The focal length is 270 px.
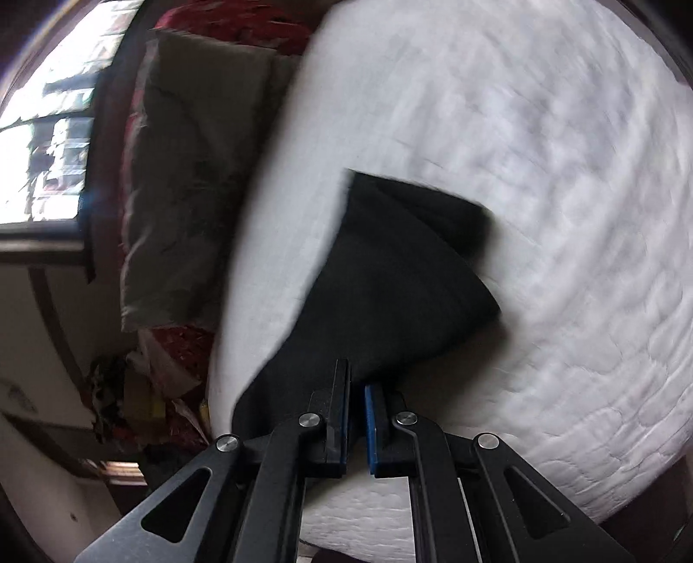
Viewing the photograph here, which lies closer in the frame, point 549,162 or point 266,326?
point 549,162

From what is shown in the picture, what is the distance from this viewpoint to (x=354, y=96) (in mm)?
164

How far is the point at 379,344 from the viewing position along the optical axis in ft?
0.445

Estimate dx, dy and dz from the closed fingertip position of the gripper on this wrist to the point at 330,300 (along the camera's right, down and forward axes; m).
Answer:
(-0.015, -0.033, 0.045)

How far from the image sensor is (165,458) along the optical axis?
68.8 cm

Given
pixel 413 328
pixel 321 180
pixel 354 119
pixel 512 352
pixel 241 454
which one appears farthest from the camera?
pixel 321 180

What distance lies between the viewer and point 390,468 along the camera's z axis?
62 mm

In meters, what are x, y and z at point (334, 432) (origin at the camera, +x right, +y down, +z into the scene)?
(-0.005, 0.041, 0.073)

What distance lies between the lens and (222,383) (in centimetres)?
48.3

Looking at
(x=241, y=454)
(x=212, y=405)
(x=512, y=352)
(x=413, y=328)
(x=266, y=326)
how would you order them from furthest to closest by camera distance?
1. (x=212, y=405)
2. (x=266, y=326)
3. (x=413, y=328)
4. (x=512, y=352)
5. (x=241, y=454)

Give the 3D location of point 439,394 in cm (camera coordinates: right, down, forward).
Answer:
(4.5, 5.1, 12.6)

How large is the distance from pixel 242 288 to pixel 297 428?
0.330 metres

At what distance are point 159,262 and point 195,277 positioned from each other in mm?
96

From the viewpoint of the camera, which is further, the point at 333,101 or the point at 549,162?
the point at 333,101

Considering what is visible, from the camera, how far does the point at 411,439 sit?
0.225 ft

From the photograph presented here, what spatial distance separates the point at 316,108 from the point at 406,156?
15.7 centimetres

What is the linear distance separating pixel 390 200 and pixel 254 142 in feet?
1.303

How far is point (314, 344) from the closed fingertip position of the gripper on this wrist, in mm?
61

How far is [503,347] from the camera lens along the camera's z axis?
0.100m

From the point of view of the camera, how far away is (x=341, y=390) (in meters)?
0.094

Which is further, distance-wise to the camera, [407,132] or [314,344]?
[314,344]

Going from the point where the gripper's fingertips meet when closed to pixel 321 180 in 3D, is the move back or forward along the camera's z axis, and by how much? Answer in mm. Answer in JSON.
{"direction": "forward", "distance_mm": 71}

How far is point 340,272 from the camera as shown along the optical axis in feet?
0.541

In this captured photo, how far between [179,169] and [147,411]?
1129 mm

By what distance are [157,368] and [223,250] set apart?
2.270 ft

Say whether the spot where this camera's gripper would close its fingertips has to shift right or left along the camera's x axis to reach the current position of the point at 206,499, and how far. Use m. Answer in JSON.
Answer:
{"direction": "left", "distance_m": 0.035}

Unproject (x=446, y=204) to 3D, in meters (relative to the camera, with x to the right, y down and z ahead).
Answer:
(0.044, -0.043, 0.114)
